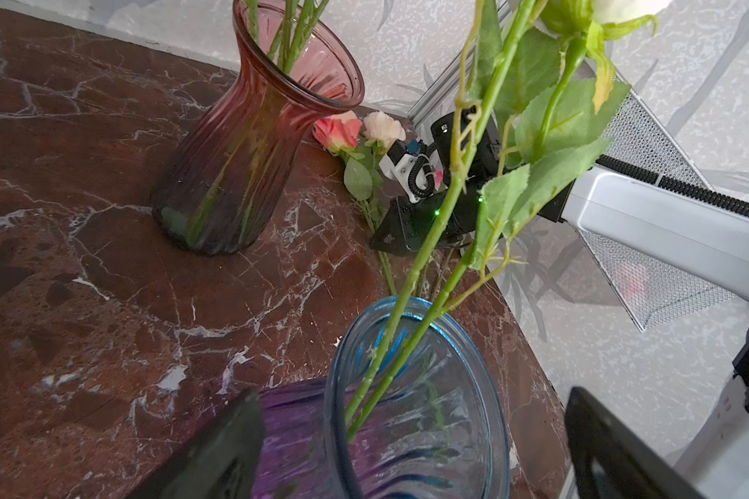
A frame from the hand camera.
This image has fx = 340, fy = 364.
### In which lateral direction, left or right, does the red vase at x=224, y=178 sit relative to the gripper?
For the red vase at x=224, y=178, it's left.

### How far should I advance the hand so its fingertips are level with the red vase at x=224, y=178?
Approx. 208 mm.

